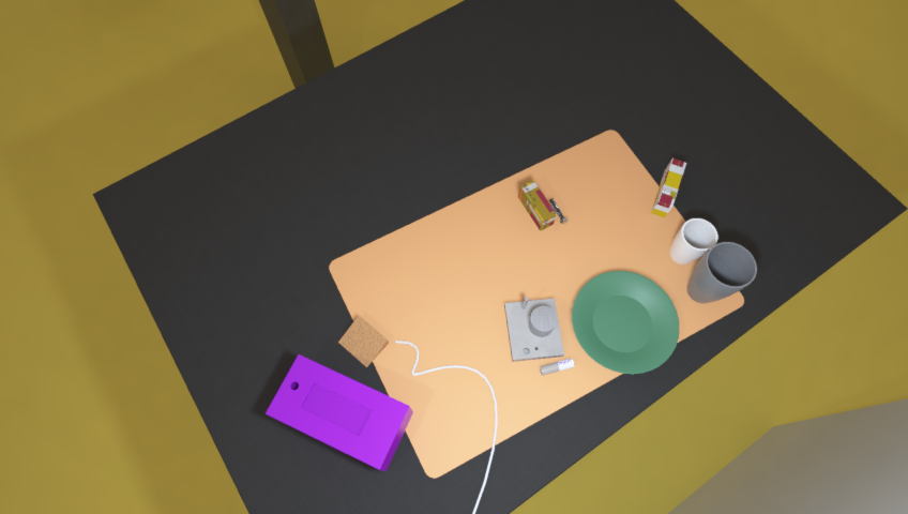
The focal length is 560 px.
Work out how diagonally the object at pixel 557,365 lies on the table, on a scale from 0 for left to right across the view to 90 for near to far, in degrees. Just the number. 15
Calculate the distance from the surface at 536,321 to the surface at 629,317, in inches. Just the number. 6.2
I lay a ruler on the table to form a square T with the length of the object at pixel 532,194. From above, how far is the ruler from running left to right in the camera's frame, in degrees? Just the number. 26
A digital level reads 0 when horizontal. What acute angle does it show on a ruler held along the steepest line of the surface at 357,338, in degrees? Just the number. 20
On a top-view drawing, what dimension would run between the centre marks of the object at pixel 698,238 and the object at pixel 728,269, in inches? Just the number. 2.6
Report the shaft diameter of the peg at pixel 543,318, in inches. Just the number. 1.5
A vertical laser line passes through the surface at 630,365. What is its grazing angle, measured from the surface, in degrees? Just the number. 64
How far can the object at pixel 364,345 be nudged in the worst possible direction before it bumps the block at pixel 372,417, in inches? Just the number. 1.2
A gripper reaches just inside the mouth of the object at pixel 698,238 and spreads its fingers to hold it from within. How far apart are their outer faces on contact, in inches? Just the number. 1.9
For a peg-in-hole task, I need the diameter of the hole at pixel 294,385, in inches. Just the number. 0.5
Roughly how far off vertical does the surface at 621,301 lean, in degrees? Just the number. 89
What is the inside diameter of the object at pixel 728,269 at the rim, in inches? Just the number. 2.6
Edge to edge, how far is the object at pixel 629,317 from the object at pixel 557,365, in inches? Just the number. 0.9
